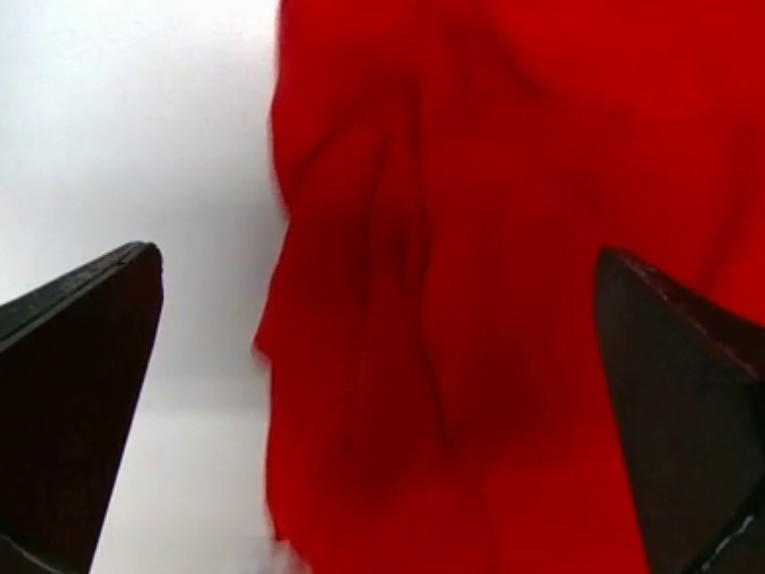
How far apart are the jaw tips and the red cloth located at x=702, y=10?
Something like 125 mm.
